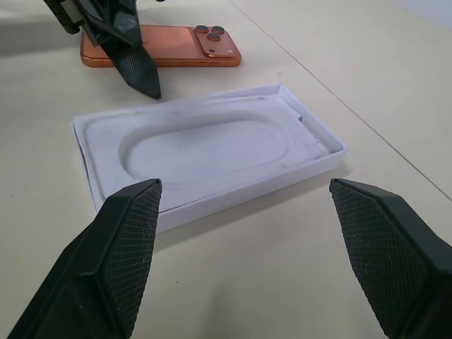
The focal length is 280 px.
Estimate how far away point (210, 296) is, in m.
0.14
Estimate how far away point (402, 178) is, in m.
0.23
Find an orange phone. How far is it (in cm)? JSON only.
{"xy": [174, 46], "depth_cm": 29.9}
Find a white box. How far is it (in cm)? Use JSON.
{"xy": [220, 151], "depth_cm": 22.0}
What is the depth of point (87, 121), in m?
0.20
